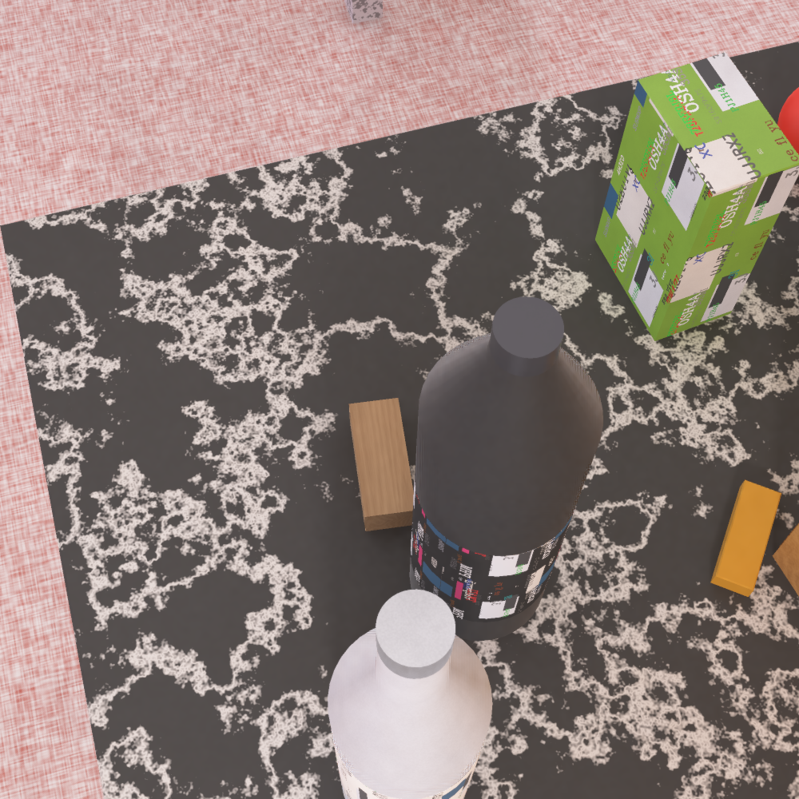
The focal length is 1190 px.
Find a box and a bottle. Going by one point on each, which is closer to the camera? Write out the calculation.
Box: at (693, 193), depth ~ 72.3 cm
Bottle: at (409, 705), depth ~ 49.0 cm
Depths: 49.0 < 72.3
Answer: bottle
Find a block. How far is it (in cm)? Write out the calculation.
Pixel: (382, 464)
Opposite edges: (373, 401), (391, 527)
Span in the image = sqrt((391 - 373)**2 + (527 - 401)**2) = 127 px
Real span ~ 8.6 cm
Distance from the camera = focal length * real span / span in the image = 1190 * 8.6 / 127 = 80.6 cm
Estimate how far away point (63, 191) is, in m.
1.806
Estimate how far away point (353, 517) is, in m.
0.790
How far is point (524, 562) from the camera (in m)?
0.629
